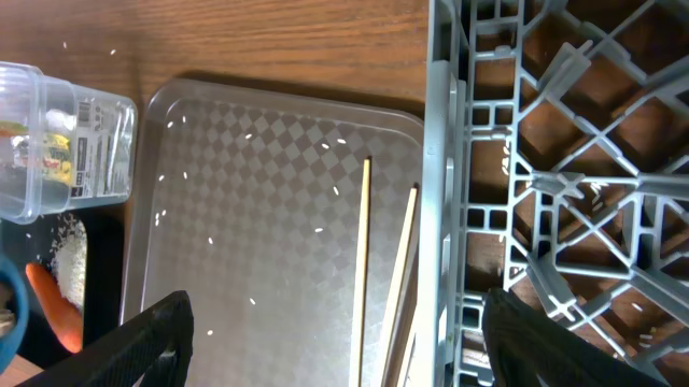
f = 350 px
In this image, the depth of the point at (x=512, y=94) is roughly 22 cm.
